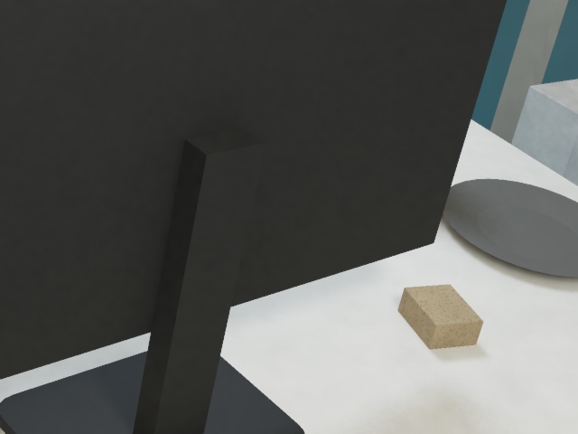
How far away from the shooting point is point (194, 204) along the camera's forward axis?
2.837 feet

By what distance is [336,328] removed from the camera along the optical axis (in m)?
1.20

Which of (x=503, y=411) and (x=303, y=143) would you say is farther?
(x=503, y=411)

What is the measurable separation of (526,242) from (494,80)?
3117 millimetres

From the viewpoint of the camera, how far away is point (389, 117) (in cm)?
101.2

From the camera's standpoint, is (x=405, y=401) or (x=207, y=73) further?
(x=405, y=401)

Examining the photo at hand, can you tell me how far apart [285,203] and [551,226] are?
60.6cm

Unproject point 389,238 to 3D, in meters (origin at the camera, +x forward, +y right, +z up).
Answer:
(1.102, 0.091, -0.019)

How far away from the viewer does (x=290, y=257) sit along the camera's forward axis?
101.4 centimetres

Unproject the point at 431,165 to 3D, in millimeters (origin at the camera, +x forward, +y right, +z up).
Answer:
(1090, 128, 46)

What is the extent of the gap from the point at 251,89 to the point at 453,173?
0.996 ft

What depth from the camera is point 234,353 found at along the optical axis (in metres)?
1.13

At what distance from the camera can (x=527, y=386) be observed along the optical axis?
1.18m

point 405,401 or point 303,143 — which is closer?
point 303,143

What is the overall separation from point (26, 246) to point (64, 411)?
23.2cm

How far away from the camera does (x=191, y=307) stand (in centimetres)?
91.5

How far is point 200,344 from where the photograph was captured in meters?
0.94

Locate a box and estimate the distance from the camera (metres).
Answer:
(440,316), 1.202 metres
